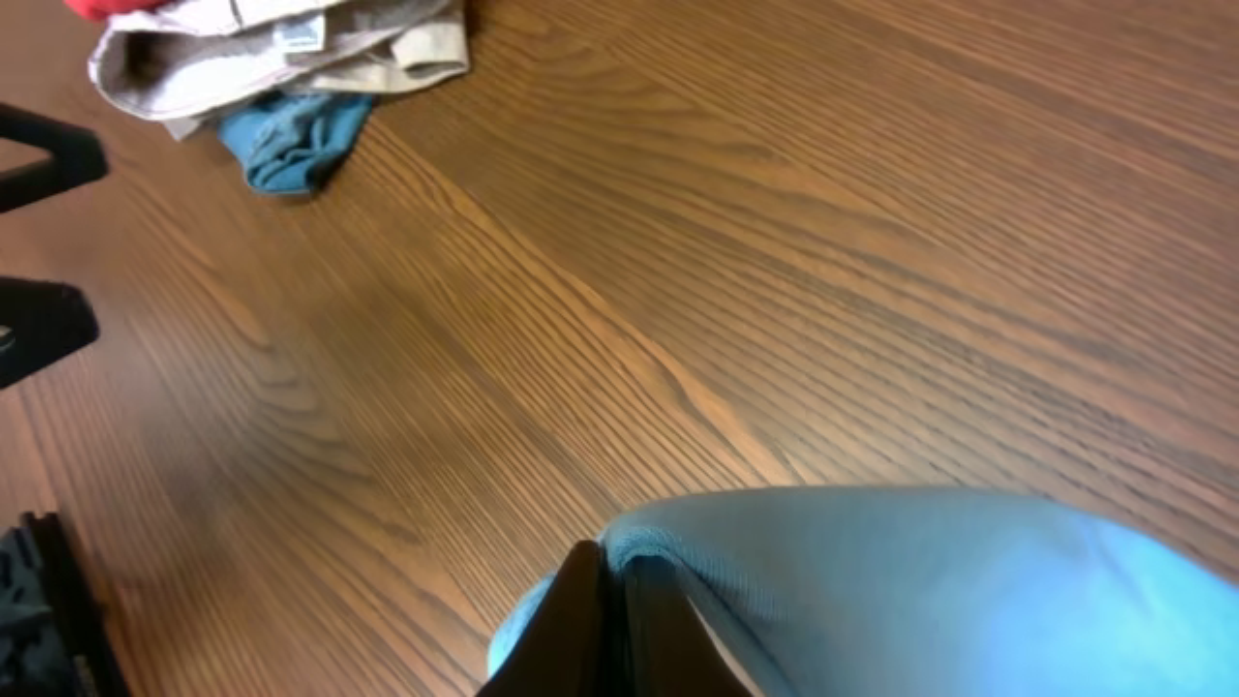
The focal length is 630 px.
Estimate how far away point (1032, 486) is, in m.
0.25
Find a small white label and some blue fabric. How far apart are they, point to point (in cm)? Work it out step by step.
Small white label: at (299, 30), depth ≈ 39.4 cm
Blue fabric: at (291, 136), depth ≈ 43.0 cm
Offset in the image plane ≈ 6.0 cm
Depth offset = 43.0 - 39.4 = 3.6 cm
Straight-line distance = √(offset in the image plane² + depth offset²) = √(6.0² + 3.6²) = 7.0 cm
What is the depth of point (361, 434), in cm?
37.5
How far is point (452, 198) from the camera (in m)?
0.40
